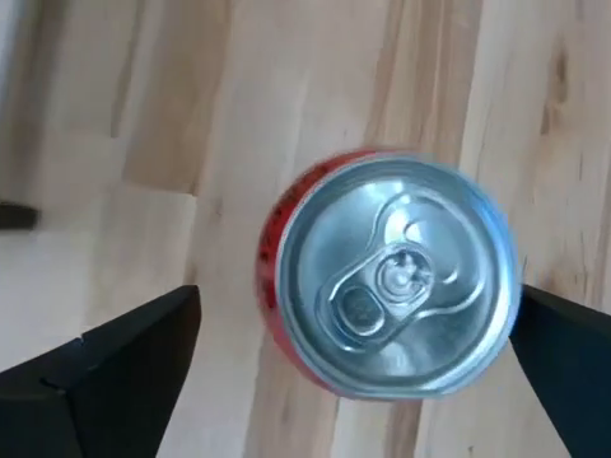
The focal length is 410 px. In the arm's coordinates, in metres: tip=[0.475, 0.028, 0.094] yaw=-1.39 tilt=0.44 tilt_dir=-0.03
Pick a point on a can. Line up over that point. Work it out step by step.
Can: at (388, 279)
Going straight down, the gripper lands at: (355, 304)
Offset right in the image: about 0.003 m
Offset up in the image: about 0.008 m
Image right, in the arm's axes = (cos(yaw), sin(yaw)) = (cos(-1.39), sin(-1.39)) = (0.180, -0.984)
Image up, in the arm's axes = (-sin(yaw), cos(yaw)) = (0.984, 0.180)
Move = offset right * image right + offset up * image up = 0.003 * (0.180, -0.984) + 0.008 * (0.984, 0.180) = (0.008, -0.002) m
New position = tip + move = (0.475, 0.028) + (0.008, -0.002) = (0.483, 0.026) m
Distance to move = sqrt(0.008^2 + (-0.002)^2) = 0.008 m
Already lined up (within 0.02 m)? 0.008 < 0.02, so yes
